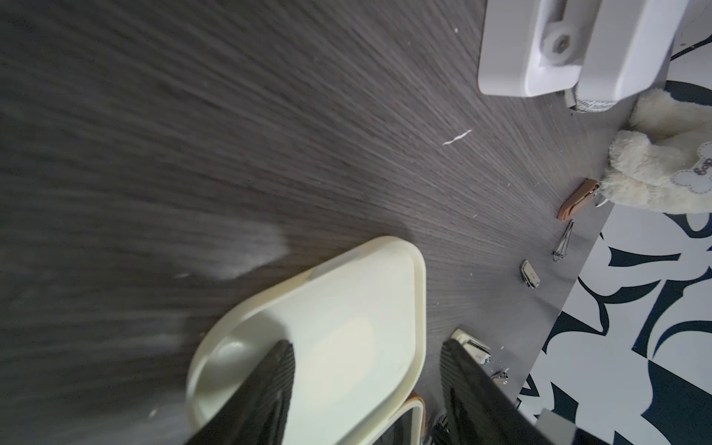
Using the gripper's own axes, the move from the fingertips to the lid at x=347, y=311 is 0.006 meters left, 0.002 meters up and 0.018 meters forward.
